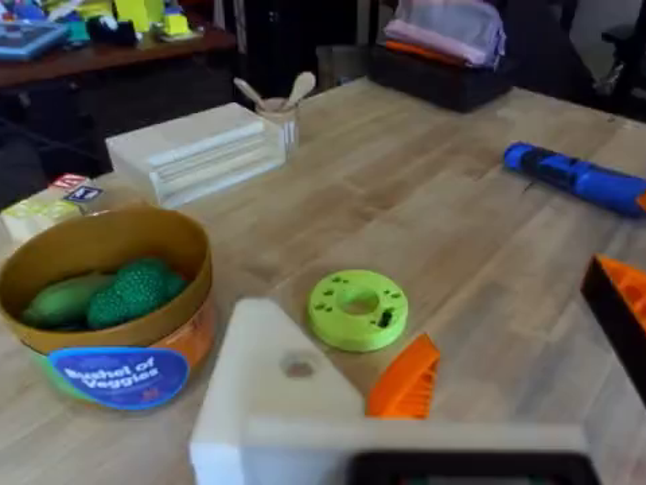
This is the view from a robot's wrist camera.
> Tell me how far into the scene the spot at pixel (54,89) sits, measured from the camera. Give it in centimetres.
129.1 cm
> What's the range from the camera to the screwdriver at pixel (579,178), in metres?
0.590 m
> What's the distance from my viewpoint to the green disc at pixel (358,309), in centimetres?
43.9 cm
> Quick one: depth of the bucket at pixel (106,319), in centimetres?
31.4 cm
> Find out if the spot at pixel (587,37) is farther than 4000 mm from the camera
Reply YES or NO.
NO
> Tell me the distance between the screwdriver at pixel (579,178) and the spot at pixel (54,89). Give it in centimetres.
125.1 cm
